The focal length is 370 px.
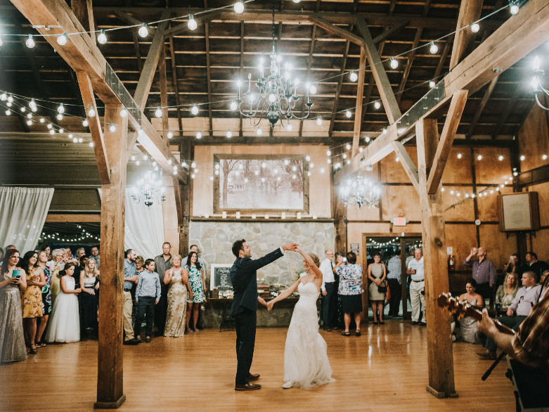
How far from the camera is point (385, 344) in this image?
6336 millimetres

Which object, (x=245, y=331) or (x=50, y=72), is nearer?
(x=245, y=331)

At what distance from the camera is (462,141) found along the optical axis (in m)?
9.54

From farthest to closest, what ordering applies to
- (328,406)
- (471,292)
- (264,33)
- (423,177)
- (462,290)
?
1. (462,290)
2. (264,33)
3. (471,292)
4. (423,177)
5. (328,406)

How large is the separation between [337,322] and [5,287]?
20.1 ft

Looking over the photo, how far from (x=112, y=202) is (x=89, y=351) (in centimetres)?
326

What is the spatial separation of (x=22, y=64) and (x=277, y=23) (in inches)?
205

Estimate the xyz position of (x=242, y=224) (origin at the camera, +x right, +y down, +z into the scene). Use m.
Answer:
(-0.76, 0.45, 8.91)

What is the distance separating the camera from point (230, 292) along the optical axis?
8055 mm

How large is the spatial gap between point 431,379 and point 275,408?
177 cm

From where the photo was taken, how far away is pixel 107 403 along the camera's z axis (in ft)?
12.0

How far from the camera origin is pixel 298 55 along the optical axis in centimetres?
775

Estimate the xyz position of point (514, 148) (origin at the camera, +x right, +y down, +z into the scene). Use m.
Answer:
(6.16, -1.47, 9.53)

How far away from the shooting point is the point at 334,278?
8.13 metres

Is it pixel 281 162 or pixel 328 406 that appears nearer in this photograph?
pixel 328 406

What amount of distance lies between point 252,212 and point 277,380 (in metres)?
4.91

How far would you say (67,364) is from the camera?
5.11m

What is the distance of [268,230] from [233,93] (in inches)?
129

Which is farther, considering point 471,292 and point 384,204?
point 384,204

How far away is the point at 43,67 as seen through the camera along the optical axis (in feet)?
24.7

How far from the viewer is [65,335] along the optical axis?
6516 mm

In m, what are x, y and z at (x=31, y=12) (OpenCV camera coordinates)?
(-1.77, -1.42, 2.72)

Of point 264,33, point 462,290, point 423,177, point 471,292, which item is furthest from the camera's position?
point 462,290
